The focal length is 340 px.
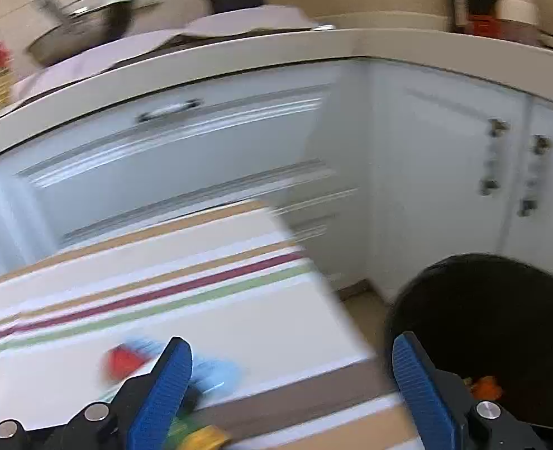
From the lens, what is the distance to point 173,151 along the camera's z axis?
63.6 centimetres

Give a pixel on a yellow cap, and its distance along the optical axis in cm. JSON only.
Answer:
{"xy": [206, 447], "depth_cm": 14.1}

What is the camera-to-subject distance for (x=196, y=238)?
0.35 m

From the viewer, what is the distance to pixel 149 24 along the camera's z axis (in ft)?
3.08

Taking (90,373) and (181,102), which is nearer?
(90,373)

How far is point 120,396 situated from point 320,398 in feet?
0.45

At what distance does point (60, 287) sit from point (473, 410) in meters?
0.37

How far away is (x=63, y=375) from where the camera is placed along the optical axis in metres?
0.21

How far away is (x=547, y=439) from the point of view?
0.177 feet

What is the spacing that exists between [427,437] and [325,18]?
1.15 m

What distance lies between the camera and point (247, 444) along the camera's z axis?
0.16 metres

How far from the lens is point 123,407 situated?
7.3 cm

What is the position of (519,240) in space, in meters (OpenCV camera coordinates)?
(0.367, 0.015, 0.424)

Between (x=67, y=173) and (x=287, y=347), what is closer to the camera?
(x=287, y=347)

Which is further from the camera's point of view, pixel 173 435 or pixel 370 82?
pixel 370 82

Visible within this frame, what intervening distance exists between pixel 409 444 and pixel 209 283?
7.88 inches

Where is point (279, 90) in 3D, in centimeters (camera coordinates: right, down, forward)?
(0.3, -26.9, 64.7)

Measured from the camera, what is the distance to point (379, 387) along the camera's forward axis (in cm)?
18.0
